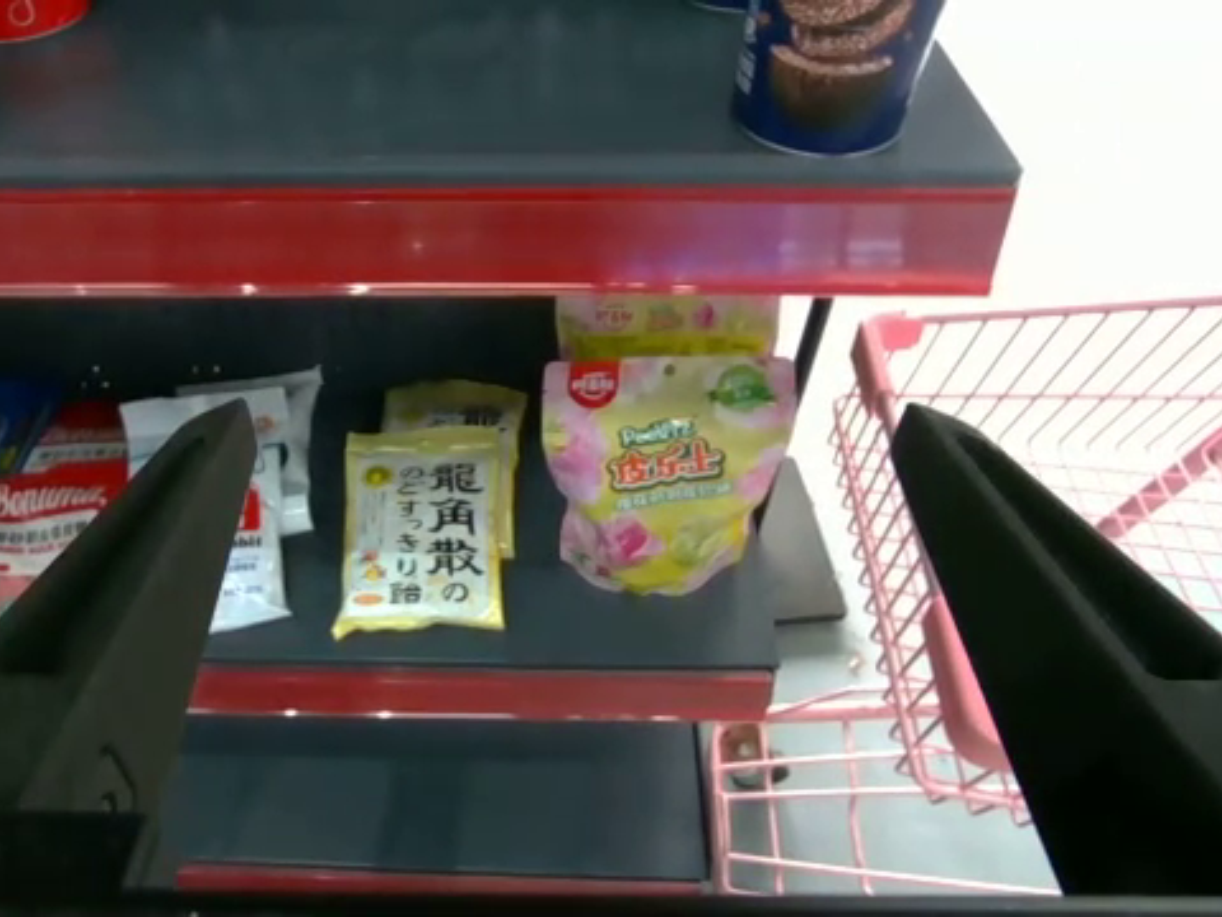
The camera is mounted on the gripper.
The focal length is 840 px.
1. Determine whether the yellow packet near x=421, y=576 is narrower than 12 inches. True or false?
true
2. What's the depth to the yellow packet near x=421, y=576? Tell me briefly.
Depth: 26.4 inches.
